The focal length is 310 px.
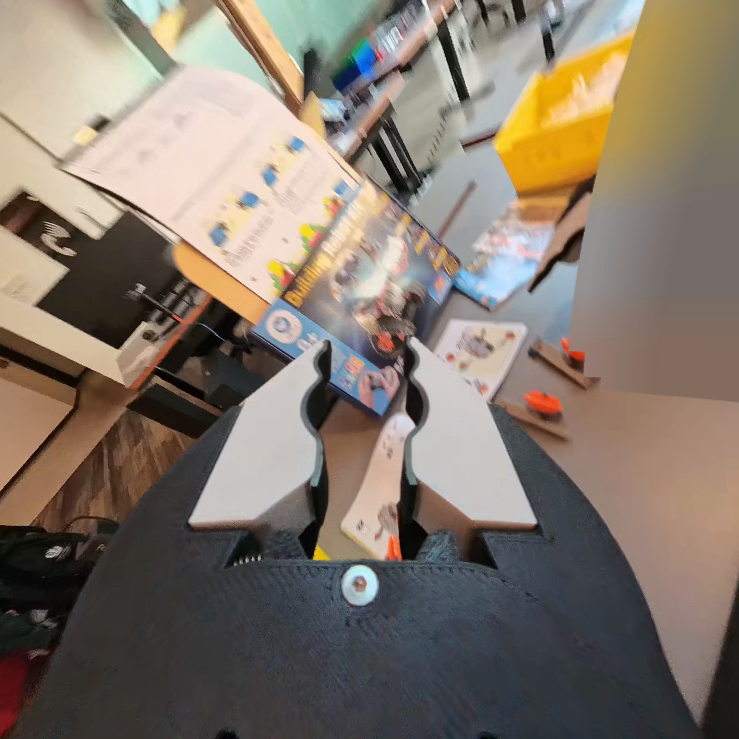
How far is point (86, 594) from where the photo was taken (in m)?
0.053

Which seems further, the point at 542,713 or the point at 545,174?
the point at 545,174

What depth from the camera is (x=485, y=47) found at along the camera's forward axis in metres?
3.425

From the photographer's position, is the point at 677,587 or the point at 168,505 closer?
the point at 168,505

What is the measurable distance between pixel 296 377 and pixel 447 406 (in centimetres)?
5.1

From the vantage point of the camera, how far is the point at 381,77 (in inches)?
82.95

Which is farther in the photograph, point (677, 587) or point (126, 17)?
point (126, 17)

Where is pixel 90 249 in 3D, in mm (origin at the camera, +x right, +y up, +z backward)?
(-1154, 497, -1281)

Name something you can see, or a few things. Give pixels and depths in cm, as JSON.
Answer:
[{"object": "open instruction booklet", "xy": [482, 354], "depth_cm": 45.6}, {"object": "kit box", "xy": [372, 276], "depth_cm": 48.2}]

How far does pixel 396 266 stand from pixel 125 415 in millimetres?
4581

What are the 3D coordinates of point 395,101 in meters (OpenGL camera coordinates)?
(0.378, 3.841, -4.449)

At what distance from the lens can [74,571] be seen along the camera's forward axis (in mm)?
1857

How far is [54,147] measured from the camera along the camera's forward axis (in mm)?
3068

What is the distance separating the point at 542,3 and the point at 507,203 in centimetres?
442.7

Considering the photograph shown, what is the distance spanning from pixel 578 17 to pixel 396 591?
4.786 feet

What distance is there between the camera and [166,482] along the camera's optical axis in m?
0.071

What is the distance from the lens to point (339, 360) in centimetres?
45.4

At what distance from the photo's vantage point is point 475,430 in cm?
8.4
